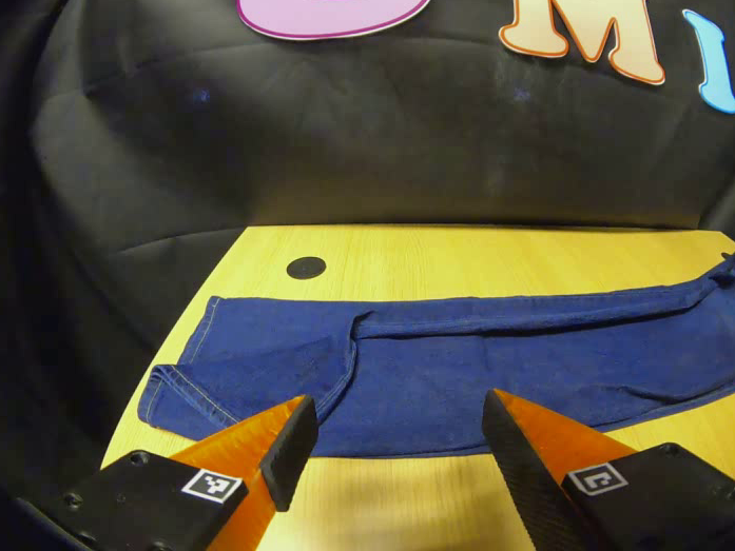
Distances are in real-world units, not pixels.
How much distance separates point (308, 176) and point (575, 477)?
0.511m

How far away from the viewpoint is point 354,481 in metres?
0.203

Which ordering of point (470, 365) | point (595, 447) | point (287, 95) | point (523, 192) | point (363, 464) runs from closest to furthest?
point (595, 447), point (363, 464), point (470, 365), point (287, 95), point (523, 192)

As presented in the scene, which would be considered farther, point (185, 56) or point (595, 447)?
point (185, 56)

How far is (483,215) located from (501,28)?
13.43 inches

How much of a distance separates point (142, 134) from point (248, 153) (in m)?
0.205

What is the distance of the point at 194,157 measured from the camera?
1.520 feet

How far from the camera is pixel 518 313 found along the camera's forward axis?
34.1 cm

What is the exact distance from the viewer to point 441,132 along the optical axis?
43.0cm

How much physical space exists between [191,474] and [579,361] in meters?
0.331

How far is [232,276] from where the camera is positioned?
45.3cm

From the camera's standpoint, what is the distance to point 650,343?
27.2 cm

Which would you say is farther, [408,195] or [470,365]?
[408,195]

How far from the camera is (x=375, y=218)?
0.544 meters

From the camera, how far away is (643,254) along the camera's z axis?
0.448 metres

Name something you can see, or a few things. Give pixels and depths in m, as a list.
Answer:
- jeans (480, 372): 0.282 m
- wooden bench (459, 261): 0.458 m
- cuffs (185, 393): 0.247 m

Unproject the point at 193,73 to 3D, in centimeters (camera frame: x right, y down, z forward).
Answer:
(-26.8, -33.4, 36.7)

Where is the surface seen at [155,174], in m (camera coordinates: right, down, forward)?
(-0.369, -0.191, 0.474)
